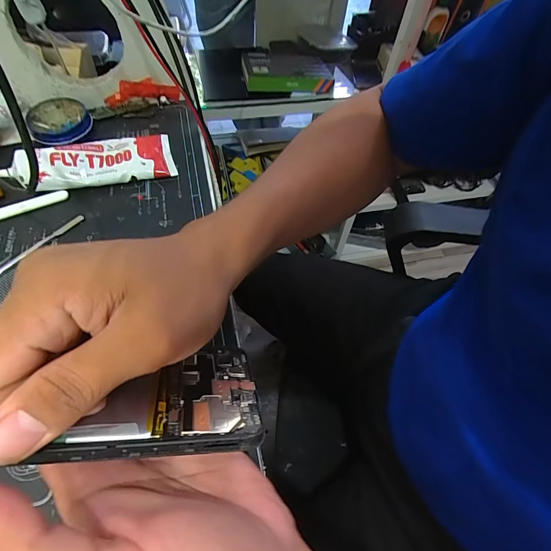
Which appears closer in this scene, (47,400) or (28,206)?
(47,400)

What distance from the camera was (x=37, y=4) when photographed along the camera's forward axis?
0.308 m

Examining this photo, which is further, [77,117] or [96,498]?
[77,117]

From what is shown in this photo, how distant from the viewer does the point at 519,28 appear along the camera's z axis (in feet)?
0.660

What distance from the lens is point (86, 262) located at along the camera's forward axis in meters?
0.135

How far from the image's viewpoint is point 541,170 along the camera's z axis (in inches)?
7.35

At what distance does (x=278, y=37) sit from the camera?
892 millimetres

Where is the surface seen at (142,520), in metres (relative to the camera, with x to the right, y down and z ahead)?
(-0.052, 0.096, 0.130)

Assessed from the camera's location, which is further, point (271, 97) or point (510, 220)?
point (271, 97)

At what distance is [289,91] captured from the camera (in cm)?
74.1

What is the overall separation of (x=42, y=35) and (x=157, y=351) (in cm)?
76.3

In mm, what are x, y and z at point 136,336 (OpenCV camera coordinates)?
(-53, 23, 126)

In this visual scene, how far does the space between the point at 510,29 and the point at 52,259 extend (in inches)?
11.13

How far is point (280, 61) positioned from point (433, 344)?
74.1 centimetres

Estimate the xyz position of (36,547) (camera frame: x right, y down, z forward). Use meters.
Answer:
(-0.075, 0.085, 0.104)

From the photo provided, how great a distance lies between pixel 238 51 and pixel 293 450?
1046 mm

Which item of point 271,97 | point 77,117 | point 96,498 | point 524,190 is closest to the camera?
point 96,498

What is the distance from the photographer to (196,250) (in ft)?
0.563

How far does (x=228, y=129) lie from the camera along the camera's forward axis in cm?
109.0

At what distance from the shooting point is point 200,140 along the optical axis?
1.273 feet

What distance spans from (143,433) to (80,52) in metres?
0.764

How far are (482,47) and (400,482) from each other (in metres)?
0.422

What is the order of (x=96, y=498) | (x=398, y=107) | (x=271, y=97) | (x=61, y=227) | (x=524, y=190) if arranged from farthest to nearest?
(x=271, y=97) → (x=61, y=227) → (x=398, y=107) → (x=524, y=190) → (x=96, y=498)
